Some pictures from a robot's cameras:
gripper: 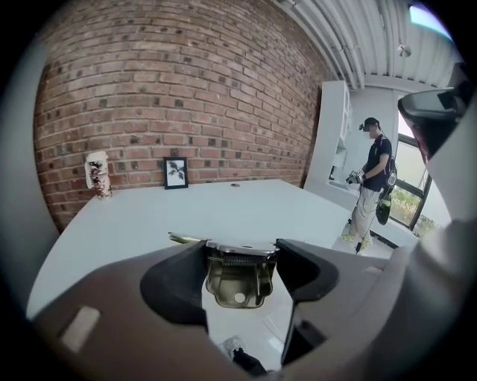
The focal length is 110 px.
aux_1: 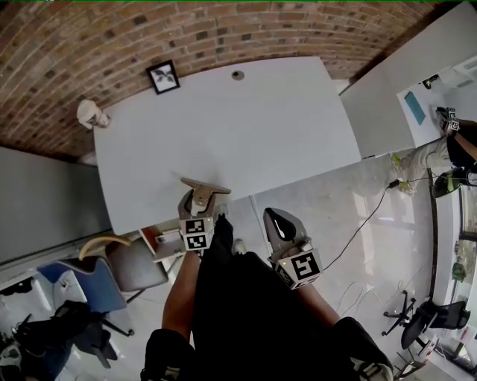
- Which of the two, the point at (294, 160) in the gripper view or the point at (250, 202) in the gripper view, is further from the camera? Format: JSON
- {"result": "point at (294, 160) in the gripper view"}
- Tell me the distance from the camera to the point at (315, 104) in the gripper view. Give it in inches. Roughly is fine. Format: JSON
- {"result_in": 37}
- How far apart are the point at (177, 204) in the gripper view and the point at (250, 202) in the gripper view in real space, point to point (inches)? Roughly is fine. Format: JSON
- {"result_in": 12}
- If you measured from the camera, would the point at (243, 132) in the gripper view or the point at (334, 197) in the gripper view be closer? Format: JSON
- {"result": "point at (243, 132) in the gripper view"}
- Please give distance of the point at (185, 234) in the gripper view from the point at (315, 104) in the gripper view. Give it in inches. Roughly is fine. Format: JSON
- {"result_in": 61}
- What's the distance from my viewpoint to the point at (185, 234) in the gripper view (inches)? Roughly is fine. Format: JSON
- {"result_in": 10}
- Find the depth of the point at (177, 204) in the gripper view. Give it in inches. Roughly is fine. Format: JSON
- {"result_in": 15}
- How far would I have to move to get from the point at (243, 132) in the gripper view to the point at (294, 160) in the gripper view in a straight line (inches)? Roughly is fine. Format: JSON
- {"result_in": 25}
